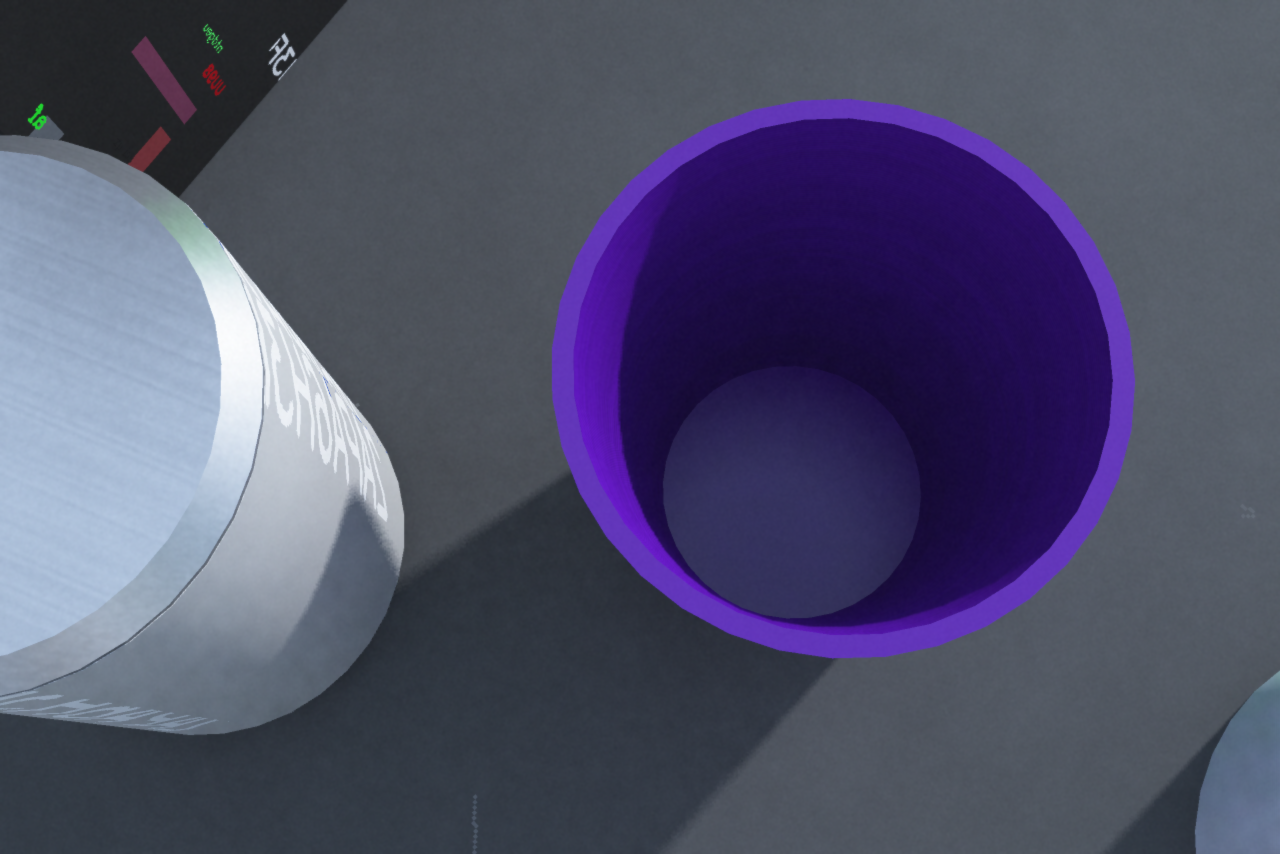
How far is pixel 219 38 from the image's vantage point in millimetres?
283

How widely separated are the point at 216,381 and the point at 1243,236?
21.4 cm

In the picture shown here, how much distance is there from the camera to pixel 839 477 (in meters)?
0.285

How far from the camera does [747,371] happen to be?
0.290 metres

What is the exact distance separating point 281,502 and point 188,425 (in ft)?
0.072

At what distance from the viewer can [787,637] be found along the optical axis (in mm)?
193

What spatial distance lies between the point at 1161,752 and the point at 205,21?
225 millimetres

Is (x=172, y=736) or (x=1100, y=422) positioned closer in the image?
(x=1100, y=422)

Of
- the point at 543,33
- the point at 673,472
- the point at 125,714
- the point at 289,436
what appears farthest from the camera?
the point at 543,33

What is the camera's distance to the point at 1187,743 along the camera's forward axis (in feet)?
0.905

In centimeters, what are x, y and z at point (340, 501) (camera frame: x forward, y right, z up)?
(22.9, -4.7, -1.2)

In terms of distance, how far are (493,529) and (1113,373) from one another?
131 millimetres

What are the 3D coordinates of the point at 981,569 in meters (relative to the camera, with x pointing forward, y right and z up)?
(0.218, 0.051, -0.021)

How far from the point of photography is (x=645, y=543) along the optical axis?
20.4 centimetres

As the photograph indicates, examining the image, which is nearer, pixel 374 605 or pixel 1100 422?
pixel 1100 422

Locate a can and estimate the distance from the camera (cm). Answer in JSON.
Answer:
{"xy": [169, 468], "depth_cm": 17.9}

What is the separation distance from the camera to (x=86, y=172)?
0.189 meters

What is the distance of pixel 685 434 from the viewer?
0.944 feet
